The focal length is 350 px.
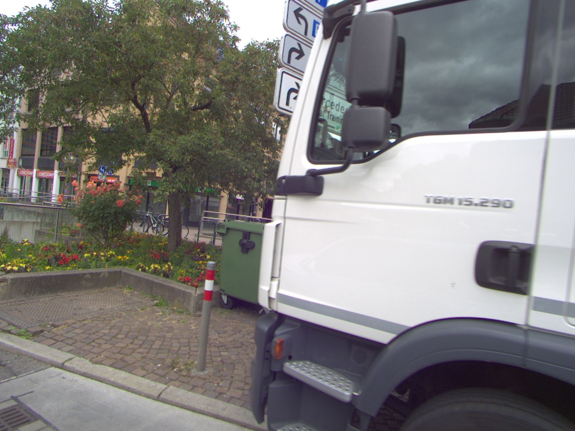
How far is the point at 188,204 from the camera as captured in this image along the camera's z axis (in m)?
11.8

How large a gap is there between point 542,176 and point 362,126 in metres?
0.65

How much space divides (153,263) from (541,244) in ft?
20.5

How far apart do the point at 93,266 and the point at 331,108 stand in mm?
5917

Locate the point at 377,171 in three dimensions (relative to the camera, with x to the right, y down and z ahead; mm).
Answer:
(396, -186, 1577)

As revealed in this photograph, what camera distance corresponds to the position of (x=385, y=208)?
1528mm

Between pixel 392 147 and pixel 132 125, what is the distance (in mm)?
5911

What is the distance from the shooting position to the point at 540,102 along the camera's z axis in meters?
1.34

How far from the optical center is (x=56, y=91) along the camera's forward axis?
205 inches

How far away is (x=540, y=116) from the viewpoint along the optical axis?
1.37 metres

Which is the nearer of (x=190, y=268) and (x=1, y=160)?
(x=190, y=268)

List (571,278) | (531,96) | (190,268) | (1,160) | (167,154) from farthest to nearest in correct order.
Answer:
(1,160) → (190,268) → (167,154) → (531,96) → (571,278)

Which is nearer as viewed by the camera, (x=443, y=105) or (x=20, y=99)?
(x=443, y=105)

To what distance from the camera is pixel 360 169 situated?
165 cm

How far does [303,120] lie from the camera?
1896 millimetres

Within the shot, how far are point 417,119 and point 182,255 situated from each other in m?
6.97

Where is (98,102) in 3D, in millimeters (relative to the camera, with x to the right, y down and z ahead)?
(-3027, -1736, 5647)

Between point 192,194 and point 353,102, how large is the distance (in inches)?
451

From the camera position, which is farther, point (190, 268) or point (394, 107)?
point (190, 268)

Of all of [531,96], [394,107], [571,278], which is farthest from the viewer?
[394,107]

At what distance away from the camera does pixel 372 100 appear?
159 cm

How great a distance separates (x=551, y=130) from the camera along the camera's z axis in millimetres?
1338

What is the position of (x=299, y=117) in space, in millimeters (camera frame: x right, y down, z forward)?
(63, -502, 1903)
